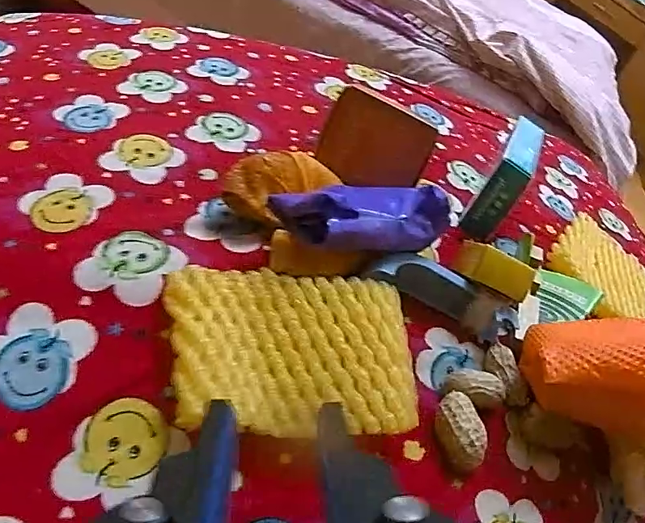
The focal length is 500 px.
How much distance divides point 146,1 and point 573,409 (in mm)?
1317

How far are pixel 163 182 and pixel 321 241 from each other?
0.280ft

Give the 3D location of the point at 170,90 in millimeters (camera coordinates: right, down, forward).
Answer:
(-89, -103, 276)

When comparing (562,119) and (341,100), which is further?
(562,119)

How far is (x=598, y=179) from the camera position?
0.435m

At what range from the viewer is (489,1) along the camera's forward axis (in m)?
1.302

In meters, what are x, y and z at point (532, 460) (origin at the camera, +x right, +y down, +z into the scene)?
(0.087, 0.079, 0.179)

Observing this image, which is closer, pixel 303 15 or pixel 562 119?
pixel 562 119

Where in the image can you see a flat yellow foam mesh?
[290,352]

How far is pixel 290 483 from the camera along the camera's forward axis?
0.474 ft

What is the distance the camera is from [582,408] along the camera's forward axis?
0.521ft

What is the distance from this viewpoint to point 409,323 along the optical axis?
0.677 feet

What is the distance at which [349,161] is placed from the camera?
0.785 ft

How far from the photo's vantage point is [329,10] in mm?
925

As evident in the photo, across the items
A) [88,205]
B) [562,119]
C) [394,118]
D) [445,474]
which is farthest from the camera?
[562,119]

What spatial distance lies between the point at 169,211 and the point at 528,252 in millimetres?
169

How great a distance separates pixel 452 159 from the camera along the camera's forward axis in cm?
32.9

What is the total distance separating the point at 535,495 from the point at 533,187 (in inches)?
9.82

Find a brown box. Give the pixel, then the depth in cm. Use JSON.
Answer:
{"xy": [375, 142], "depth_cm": 23.2}

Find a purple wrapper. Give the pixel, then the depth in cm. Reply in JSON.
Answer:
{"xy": [362, 223], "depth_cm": 18.6}

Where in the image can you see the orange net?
(621, 369)
